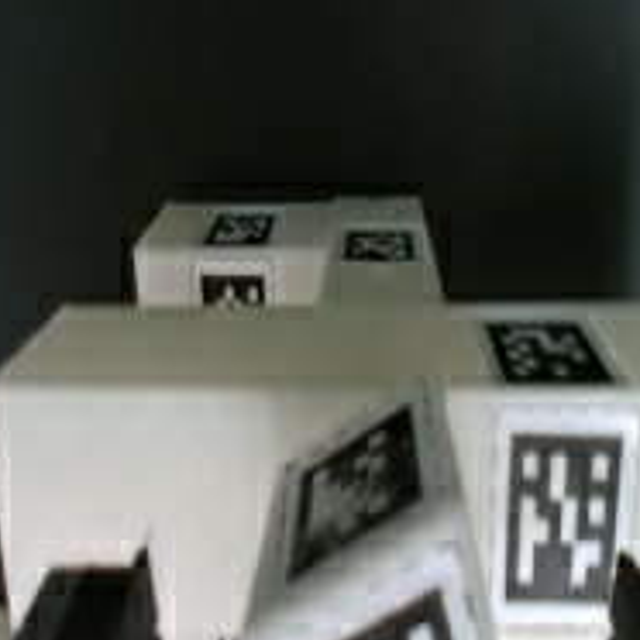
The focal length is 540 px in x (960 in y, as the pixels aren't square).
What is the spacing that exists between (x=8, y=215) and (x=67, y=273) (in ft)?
0.077

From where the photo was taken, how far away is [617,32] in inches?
7.00

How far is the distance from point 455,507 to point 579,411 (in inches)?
1.73

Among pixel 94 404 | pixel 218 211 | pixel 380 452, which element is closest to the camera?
pixel 380 452

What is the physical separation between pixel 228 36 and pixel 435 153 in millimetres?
75

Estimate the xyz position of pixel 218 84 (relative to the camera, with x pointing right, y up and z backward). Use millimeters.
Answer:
(-35, 46, -192)

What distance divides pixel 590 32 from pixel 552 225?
38 mm

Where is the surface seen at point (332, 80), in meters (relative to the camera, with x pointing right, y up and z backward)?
(0.004, 0.047, -0.188)

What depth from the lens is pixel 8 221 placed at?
0.207 m

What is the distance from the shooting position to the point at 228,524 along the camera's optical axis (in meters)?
0.107

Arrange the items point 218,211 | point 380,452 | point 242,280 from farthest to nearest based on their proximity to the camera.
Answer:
1. point 218,211
2. point 242,280
3. point 380,452

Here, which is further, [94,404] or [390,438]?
[94,404]

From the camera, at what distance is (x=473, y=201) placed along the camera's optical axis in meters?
0.191

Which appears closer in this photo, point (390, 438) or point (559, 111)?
point (390, 438)

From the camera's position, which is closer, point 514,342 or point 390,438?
point 390,438

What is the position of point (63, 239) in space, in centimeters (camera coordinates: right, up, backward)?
(-9.4, 1.7, -20.6)

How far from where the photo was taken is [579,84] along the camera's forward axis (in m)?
0.182

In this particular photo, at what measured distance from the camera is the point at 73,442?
10.7 centimetres

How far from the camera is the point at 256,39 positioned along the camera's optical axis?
0.188m

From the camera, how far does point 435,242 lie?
0.639 ft

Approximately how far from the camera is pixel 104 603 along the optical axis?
0.248 feet

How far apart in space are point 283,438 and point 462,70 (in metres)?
0.116

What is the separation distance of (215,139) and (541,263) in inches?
4.72
